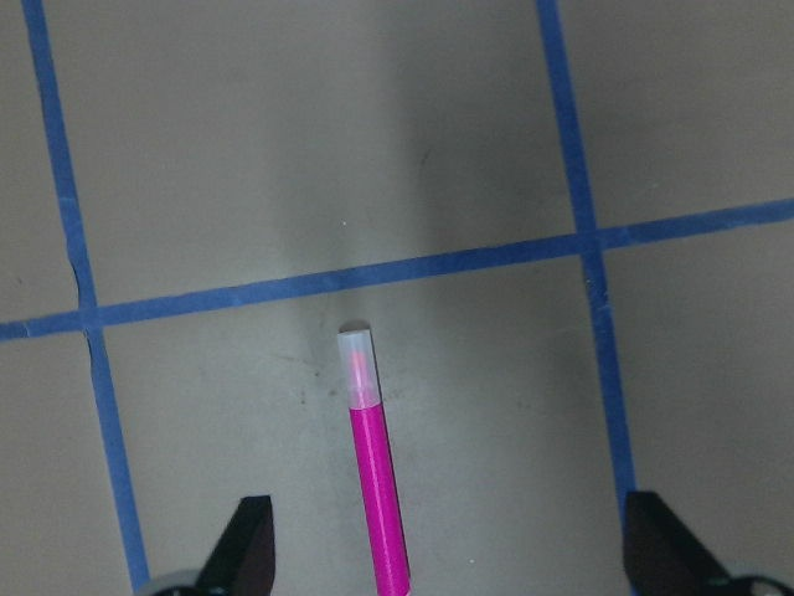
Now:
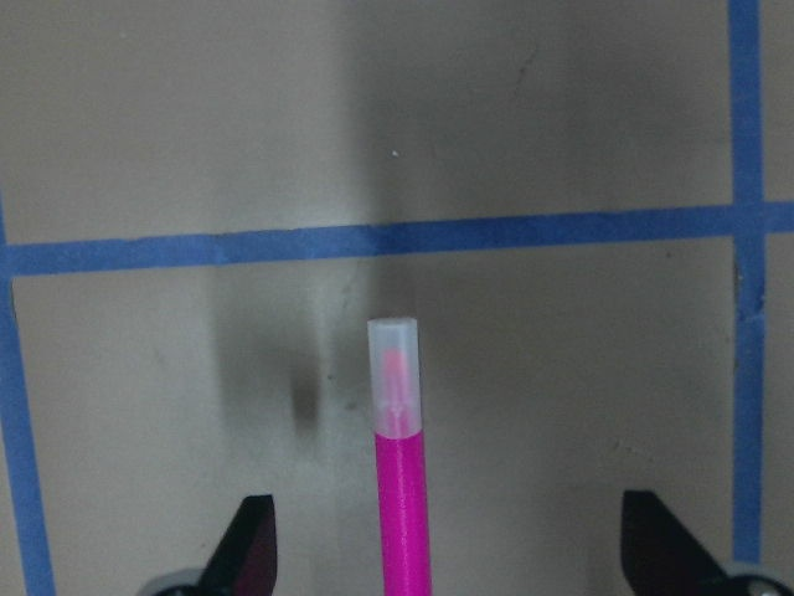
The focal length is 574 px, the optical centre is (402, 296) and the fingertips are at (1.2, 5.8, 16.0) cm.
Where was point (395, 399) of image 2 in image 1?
[359, 383]
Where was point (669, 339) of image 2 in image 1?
[544, 326]
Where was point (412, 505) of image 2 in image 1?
[378, 452]
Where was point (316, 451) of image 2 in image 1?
[312, 425]
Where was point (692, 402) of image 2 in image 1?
[568, 370]
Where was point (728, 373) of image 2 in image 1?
[591, 347]
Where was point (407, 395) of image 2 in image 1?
[367, 380]
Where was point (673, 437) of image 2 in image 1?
[558, 395]
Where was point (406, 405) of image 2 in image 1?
[366, 386]
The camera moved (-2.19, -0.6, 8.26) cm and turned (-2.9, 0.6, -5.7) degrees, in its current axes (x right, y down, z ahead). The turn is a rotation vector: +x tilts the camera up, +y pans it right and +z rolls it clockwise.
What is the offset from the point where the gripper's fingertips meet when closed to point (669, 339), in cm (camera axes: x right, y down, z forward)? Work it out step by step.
Same point in image 1: (544, 326)
Lens distortion: small
Corrected for the turn = (544, 326) rotated by (2.9, -0.6, 5.7) degrees = (535, 311)
Parallax in x = 535 - 669 = -134 px
Pixels from centre = 535 - 402 = 133 px
Depth = (focal length · move right - pixels from centre · move ahead) / parallax = (574 · (-2.19) - 133 · 8.26) / (-134) = (-1257.06 - 1098.58) / (-134) = -2355.64 / (-134) = 17.6 cm
Right of the camera = (x - centre x) · depth / focal length = (669 - 402) · 17.6 / 574 = 8.2 cm
Down from the camera = (y - centre y) · depth / focal length = (339 - 296) · 17.6 / 574 = 1.3 cm
From the fingertips = (right, down, depth) - fingertips = (8.2, 1.3, 17.6) - (1.2, 5.8, 16.0) = (7.0, -4.5, 1.6) cm
Would closing now pinch that exact spot? no
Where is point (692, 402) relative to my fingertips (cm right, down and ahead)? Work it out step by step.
Same point in image 1: (568, 370)
Lens distortion: small
Corrected for the turn = (568, 370) rotated by (2.9, -0.6, 5.7) degrees = (554, 356)
Parallax in x = 554 - 692 = -138 px
Pixels from centre = 554 - 402 = 152 px
Depth = (focal length · move right - pixels from centre · move ahead) / parallax = (574 · (-2.19) - 152 · 8.26) / (-138) = (-1257.06 - 1255.52) / (-138) = -2512.58 / (-138) = 18.2 cm
Right of the camera = (x - centre x) · depth / focal length = (692 - 402) · 18.2 / 574 = 9.2 cm
Down from the camera = (y - centre y) · depth / focal length = (402 - 296) · 18.2 / 574 = 3.4 cm
From the fingertips = (right, down, depth) - fingertips = (9.2, 3.4, 18.2) - (1.2, 5.8, 16.0) = (8.0, -2.4, 2.2) cm
Would closing now pinch that exact spot? no
